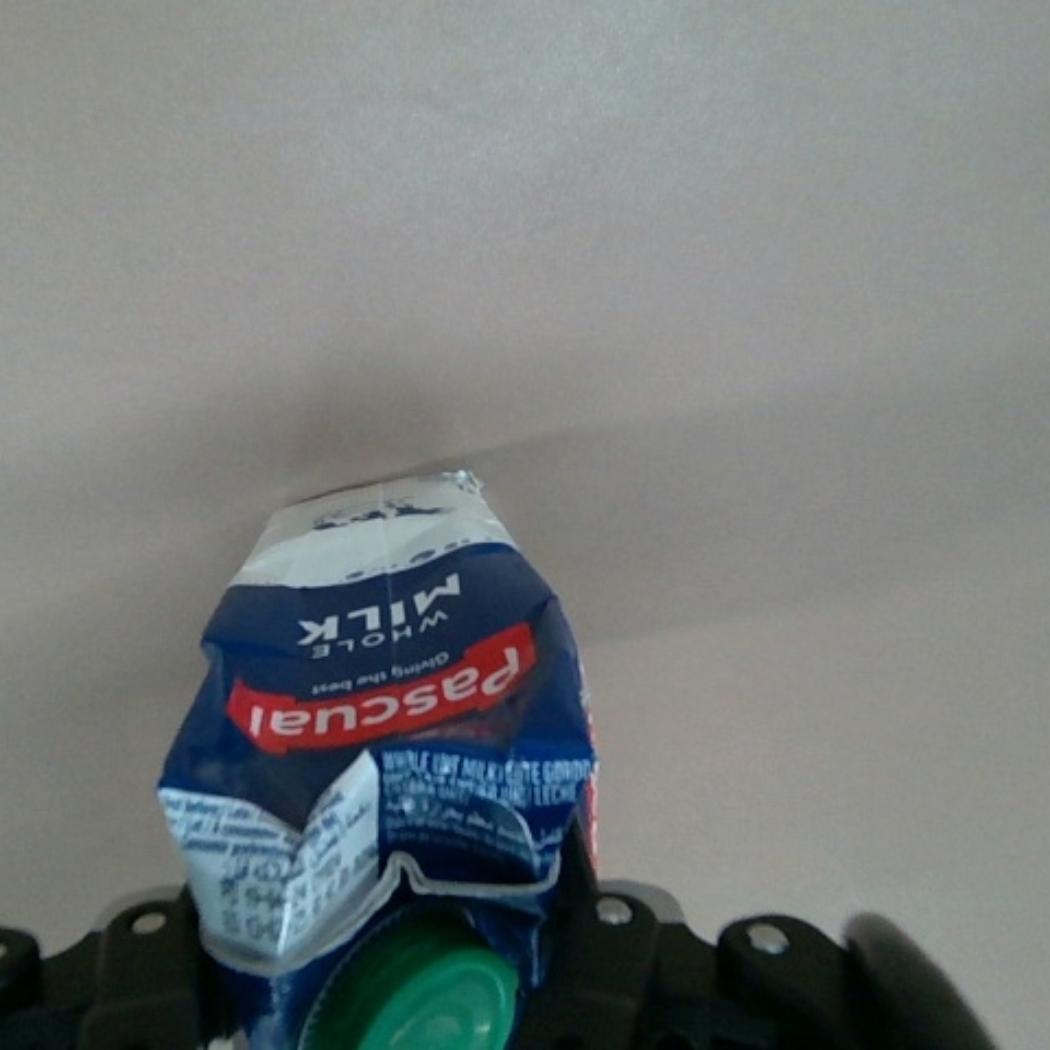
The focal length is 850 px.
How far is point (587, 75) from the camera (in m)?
0.252
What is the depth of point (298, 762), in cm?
11.6
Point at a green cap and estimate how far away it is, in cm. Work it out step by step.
Position in the image: (425, 985)
Edges: (331, 980), (517, 980)
Apparent size = 517 - 331 = 186 px
True size ≈ 2.5 cm
Depth = focal length × true size / apparent size = 850 × 2.5 / 186 = 11.4 cm
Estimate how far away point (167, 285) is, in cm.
26.8
